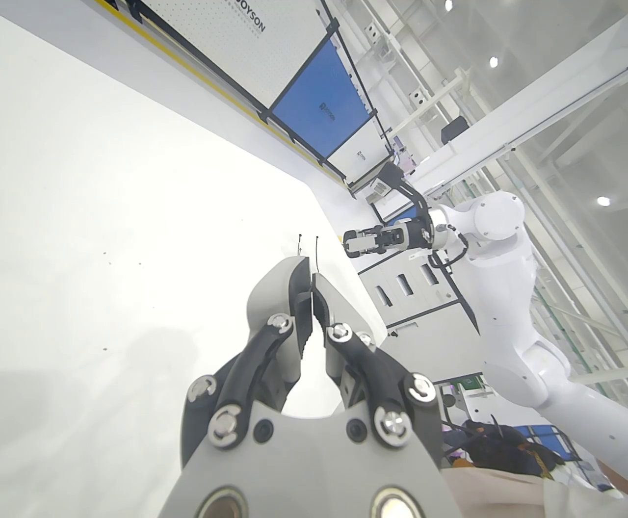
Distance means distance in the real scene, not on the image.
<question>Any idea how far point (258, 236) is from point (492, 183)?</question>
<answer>496.0 centimeters</answer>
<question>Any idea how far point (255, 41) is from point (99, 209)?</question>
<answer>220.4 centimeters</answer>
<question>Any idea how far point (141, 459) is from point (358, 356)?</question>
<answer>20.2 centimeters</answer>
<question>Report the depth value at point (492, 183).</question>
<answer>381.4 centimeters</answer>
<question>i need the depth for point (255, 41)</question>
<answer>164.5 centimeters</answer>
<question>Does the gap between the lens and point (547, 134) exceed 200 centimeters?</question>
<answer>yes</answer>
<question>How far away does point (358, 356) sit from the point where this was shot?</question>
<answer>8.2 centimeters</answer>
